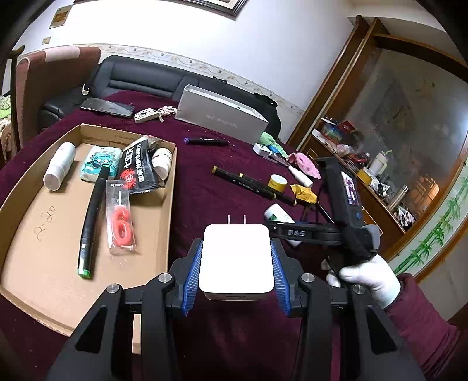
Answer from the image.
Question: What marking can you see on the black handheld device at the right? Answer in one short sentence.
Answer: It has small white lettering on its side.

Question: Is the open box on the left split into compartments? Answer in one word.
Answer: Yes

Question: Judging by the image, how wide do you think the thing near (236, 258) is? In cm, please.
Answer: roughly 4.0 cm

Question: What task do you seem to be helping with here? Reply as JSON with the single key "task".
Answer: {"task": "sorting small items from the table into a divided box"}

